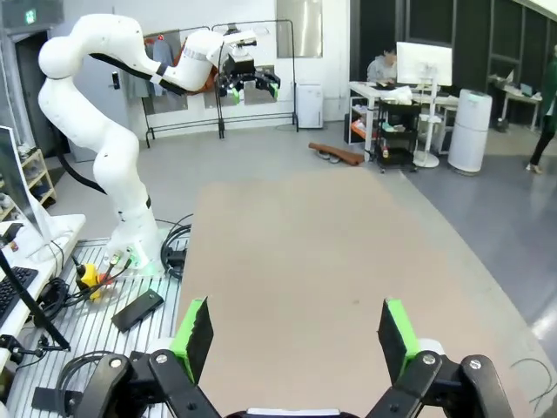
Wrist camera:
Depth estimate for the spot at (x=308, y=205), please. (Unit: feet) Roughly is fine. About 3 feet.
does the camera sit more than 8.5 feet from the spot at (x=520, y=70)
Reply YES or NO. YES.
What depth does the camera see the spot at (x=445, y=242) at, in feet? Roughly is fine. About 7 feet.
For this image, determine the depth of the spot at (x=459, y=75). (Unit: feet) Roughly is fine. About 13 feet.
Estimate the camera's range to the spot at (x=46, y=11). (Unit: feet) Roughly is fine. About 8 feet.
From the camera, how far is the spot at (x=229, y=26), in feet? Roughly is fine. About 11 feet.
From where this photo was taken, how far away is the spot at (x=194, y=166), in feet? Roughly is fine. About 11 feet.
